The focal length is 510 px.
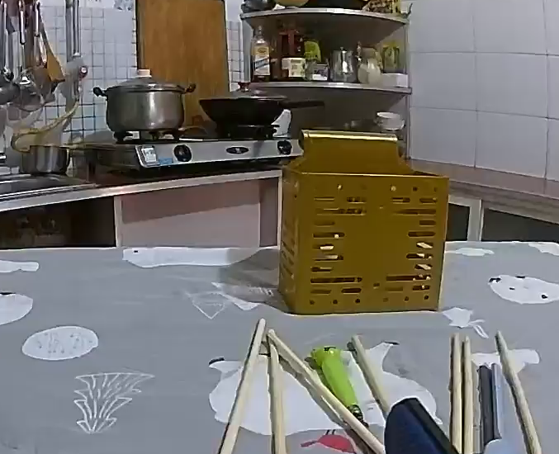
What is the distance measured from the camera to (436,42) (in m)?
2.102

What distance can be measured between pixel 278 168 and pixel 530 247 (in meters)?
1.039

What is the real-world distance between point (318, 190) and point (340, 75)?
182.7cm

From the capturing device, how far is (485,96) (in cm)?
199.3

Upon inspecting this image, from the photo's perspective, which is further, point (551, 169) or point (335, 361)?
point (551, 169)

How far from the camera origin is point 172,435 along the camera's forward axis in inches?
10.64

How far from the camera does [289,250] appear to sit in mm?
493

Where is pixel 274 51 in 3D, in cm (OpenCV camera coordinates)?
(0.1, -78.4, 220.5)

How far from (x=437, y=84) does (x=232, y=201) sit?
1173mm

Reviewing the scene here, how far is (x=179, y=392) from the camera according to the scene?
0.319 meters

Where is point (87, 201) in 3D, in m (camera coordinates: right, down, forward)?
(-0.497, -0.071, 1.270)

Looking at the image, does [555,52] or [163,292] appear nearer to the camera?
[163,292]

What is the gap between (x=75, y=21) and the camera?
160.7 centimetres

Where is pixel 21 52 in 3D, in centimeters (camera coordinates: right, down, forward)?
(-82.2, -60.0, 146.8)

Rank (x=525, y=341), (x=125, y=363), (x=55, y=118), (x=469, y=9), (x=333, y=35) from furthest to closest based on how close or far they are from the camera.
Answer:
(x=333, y=35) > (x=469, y=9) > (x=55, y=118) > (x=525, y=341) > (x=125, y=363)

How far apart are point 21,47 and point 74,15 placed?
24.7 cm

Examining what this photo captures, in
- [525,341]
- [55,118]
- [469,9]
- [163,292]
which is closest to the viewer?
[525,341]

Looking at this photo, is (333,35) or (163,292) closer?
(163,292)

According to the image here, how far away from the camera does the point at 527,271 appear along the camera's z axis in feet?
2.047

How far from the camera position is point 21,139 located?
149.1 cm

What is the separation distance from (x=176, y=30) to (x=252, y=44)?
0.413m

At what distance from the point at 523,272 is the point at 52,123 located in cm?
151.1

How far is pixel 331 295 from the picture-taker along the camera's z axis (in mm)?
470
